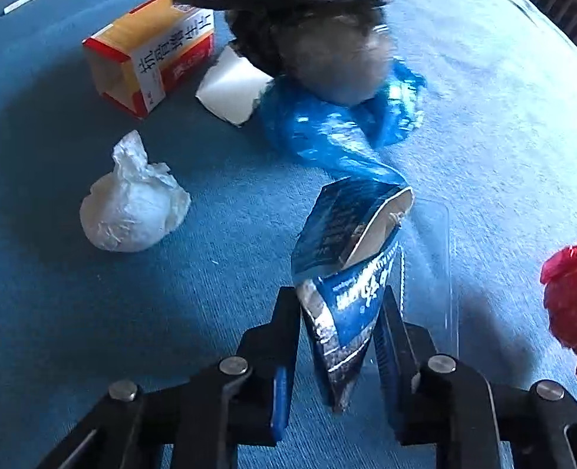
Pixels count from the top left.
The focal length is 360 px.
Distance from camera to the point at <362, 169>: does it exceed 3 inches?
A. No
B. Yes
B. Yes
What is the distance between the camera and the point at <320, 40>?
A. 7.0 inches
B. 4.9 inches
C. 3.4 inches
B. 4.9 inches
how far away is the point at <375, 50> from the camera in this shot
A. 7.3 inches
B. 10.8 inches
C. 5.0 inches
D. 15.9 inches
C. 5.0 inches
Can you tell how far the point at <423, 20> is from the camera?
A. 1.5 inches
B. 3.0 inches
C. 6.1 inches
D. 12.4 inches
D. 12.4 inches
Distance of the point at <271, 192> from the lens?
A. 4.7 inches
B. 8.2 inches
B. 8.2 inches
